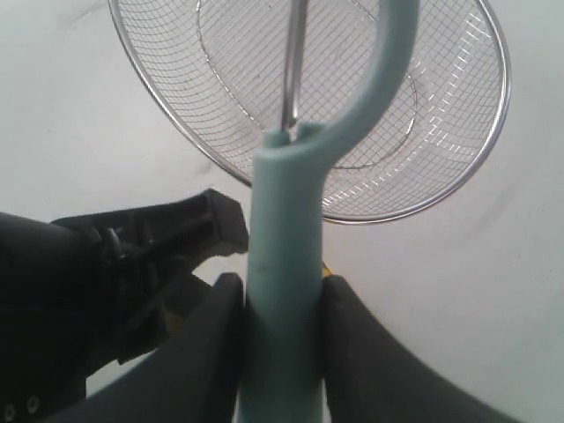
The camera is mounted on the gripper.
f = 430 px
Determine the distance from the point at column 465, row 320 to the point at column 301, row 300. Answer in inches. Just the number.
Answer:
10.1
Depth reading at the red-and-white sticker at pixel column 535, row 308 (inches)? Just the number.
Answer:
Not in this picture
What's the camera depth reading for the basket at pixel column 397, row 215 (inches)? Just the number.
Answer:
10.7
